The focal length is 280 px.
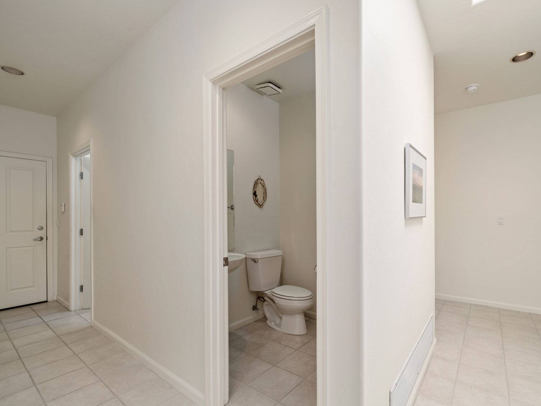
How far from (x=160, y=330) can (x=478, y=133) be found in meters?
4.08

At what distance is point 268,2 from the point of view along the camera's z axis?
140 cm

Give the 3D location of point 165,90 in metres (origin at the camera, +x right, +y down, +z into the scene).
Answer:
(-0.73, -0.80, 2.11)

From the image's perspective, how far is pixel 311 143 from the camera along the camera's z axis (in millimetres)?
3129

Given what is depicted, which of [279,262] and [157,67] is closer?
[157,67]

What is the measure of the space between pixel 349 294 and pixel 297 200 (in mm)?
2257

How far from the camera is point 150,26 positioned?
2.26m

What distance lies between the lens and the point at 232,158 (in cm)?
294

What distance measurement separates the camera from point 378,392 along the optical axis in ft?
3.64

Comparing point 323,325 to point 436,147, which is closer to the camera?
point 323,325

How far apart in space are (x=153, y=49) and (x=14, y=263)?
352 cm

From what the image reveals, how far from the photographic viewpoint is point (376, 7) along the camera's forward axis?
1.15 metres

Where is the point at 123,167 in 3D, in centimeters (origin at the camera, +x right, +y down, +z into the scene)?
(-123, -30, 256)

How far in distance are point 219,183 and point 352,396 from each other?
4.12ft

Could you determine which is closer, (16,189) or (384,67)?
(384,67)

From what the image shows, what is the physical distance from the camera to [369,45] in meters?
1.08

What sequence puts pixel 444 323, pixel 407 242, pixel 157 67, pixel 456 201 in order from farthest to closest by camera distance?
pixel 456 201 → pixel 444 323 → pixel 157 67 → pixel 407 242

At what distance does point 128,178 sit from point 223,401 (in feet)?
6.03

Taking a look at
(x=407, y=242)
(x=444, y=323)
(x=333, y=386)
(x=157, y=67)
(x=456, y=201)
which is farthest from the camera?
(x=456, y=201)

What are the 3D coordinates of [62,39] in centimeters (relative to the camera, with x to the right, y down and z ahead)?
(-163, -130, 246)

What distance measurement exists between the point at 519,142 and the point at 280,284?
10.9 feet

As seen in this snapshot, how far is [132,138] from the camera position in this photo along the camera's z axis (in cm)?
245

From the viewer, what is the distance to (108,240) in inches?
109
